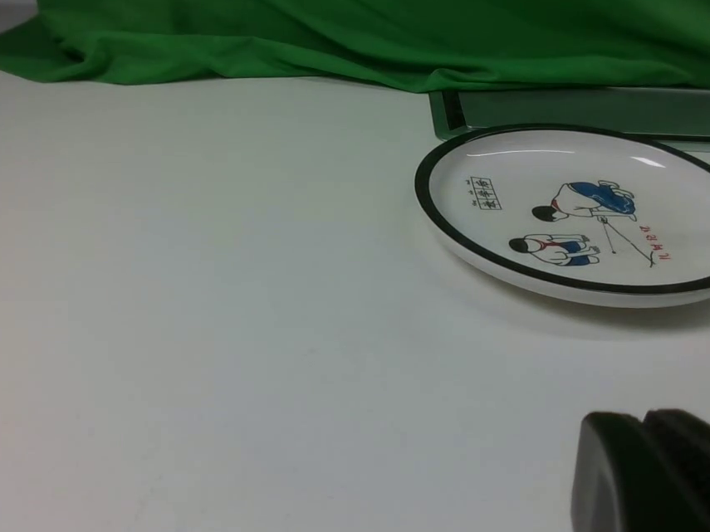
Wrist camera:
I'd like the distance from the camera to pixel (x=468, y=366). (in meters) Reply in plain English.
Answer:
The camera is separated from pixel (x=468, y=366) by 0.33 m.
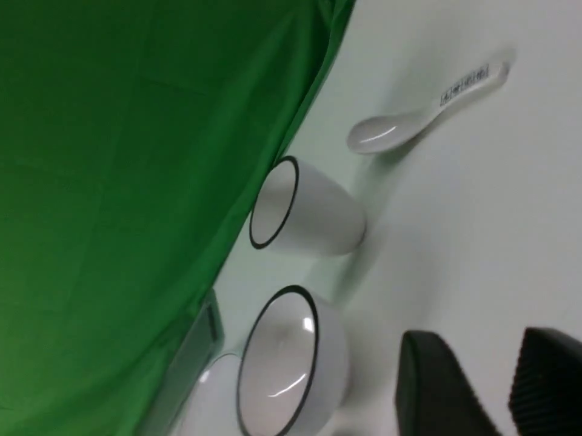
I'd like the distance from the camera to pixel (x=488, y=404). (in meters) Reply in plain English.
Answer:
The camera is separated from pixel (x=488, y=404) by 0.29 m.
